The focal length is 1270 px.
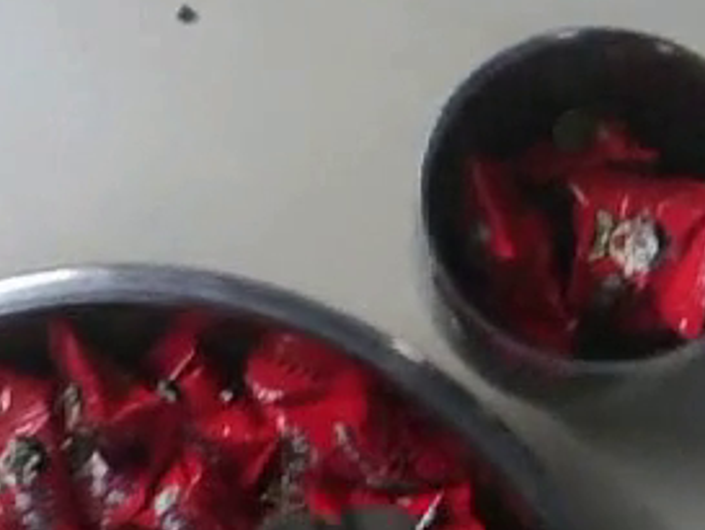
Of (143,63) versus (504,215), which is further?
(143,63)

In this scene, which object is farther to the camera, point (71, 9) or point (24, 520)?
point (71, 9)

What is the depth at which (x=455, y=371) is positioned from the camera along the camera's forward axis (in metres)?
0.305

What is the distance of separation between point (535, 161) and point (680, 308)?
0.135ft

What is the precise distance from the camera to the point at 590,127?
25.9cm

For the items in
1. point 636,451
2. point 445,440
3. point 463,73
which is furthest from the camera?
point 463,73

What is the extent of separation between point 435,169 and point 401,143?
0.085 m

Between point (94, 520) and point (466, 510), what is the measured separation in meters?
0.085

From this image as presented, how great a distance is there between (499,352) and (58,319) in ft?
0.348

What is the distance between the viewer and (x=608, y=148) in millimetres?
258

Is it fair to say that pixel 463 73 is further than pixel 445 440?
Yes

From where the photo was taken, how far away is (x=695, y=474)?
0.294 metres

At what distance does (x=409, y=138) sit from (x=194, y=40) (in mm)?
63

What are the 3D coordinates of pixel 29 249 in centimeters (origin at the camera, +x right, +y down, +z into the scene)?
(-8.3, -0.4, 32.5)

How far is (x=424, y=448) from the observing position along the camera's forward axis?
28.0 centimetres

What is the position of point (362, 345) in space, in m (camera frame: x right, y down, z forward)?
(0.002, 0.017, 0.271)

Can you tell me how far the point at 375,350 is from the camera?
27.0 centimetres

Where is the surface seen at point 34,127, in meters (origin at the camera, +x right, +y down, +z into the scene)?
(-0.083, -0.036, 0.332)

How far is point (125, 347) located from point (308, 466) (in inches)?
2.02

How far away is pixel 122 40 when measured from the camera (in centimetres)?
33.3

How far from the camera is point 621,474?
29.6cm

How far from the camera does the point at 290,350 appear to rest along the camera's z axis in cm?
28.4

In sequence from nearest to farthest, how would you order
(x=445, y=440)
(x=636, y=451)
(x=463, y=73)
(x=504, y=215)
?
(x=504, y=215)
(x=445, y=440)
(x=636, y=451)
(x=463, y=73)
